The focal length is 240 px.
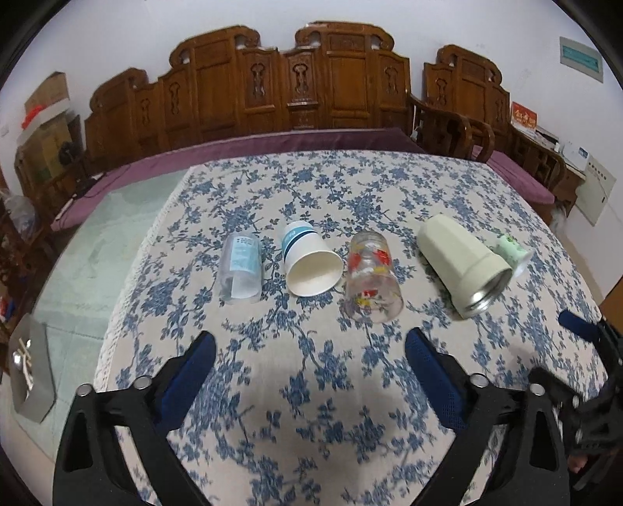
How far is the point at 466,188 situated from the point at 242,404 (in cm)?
65.1

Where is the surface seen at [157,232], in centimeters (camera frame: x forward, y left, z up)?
(40.5, 30.8, 6.5)

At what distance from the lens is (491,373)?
213mm

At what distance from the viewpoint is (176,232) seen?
0.402 metres

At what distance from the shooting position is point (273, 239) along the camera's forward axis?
378 mm

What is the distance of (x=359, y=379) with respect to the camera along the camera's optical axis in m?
0.231

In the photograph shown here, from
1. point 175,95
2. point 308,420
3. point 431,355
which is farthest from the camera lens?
point 175,95

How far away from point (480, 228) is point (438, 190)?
0.143 m

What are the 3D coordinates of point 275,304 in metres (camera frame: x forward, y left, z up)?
(0.298, 0.045, -0.050)

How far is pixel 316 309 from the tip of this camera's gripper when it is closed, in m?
0.162

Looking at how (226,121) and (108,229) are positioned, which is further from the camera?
(226,121)

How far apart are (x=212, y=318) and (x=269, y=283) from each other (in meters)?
0.091

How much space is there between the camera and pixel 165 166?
3.066 ft

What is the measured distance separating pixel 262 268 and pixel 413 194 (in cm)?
35.2

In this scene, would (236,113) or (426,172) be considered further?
(236,113)

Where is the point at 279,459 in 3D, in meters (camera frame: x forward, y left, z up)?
(0.174, 0.031, -0.189)

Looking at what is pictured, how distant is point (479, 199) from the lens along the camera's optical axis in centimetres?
46.9

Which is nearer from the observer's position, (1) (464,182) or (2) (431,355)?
(2) (431,355)

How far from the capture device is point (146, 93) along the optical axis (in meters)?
0.878

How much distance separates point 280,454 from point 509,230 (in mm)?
578

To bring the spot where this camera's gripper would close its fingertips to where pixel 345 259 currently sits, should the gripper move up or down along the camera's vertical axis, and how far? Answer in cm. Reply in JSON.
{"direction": "up", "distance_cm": 4.2}

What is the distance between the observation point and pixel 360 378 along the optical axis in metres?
0.232

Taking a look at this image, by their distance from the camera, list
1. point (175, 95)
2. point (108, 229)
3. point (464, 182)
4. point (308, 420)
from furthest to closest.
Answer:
point (175, 95)
point (464, 182)
point (108, 229)
point (308, 420)

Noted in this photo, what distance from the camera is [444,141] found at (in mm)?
781

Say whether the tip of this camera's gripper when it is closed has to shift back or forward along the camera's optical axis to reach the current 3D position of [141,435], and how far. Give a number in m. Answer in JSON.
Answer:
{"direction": "back", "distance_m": 0.089}

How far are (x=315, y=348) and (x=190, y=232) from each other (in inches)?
12.20

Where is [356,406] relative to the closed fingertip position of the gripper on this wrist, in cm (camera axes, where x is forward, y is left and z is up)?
(8.1, -4.7, -11.0)
